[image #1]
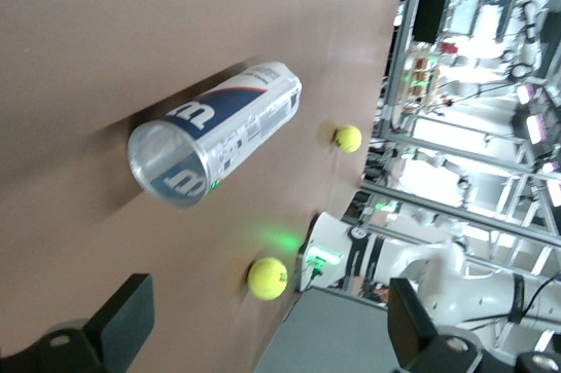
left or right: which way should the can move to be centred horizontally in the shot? right
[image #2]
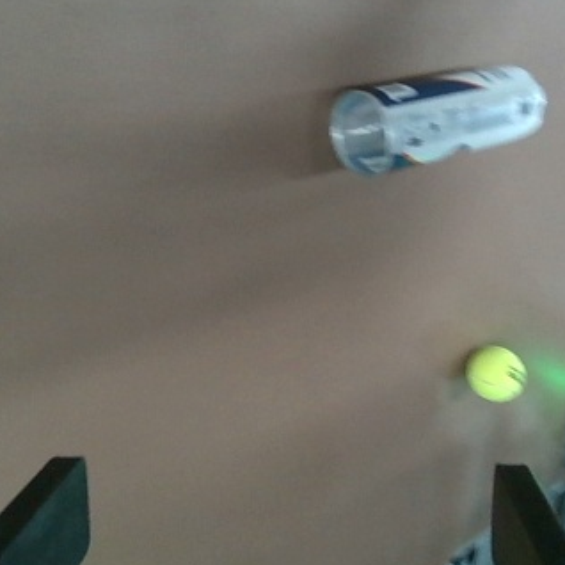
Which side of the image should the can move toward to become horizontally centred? left
